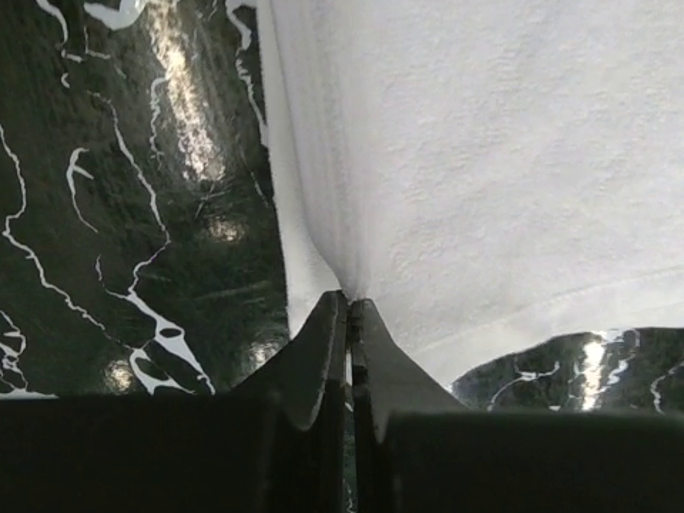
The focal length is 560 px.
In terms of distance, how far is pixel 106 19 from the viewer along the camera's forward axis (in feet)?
0.46

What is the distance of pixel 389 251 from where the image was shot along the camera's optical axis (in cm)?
17.8

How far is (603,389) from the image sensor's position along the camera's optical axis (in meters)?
0.23

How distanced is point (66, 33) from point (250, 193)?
2.50 inches

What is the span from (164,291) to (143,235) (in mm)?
22

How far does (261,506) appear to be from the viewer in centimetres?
3.8

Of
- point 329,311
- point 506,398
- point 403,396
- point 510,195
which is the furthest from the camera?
point 506,398

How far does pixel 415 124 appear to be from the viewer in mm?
156

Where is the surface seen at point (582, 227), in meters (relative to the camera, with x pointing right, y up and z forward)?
(0.078, 0.010, 0.178)

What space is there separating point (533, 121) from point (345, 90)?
5.5cm

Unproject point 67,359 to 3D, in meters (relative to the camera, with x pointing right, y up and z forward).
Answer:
(-0.098, -0.037, 0.201)

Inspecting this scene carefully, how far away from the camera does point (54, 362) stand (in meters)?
0.20

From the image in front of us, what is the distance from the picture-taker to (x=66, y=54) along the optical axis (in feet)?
0.47

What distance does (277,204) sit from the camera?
172 mm

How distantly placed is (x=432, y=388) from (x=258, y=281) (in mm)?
110

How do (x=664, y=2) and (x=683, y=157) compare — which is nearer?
(x=664, y=2)

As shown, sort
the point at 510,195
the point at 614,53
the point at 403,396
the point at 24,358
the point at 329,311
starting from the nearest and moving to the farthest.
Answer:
the point at 403,396, the point at 329,311, the point at 614,53, the point at 510,195, the point at 24,358

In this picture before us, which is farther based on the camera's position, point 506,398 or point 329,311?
point 506,398

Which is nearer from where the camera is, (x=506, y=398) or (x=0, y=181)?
(x=0, y=181)

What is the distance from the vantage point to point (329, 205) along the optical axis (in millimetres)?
170

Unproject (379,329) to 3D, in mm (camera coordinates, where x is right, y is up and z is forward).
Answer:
(8, -15, 116)

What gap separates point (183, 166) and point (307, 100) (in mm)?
42
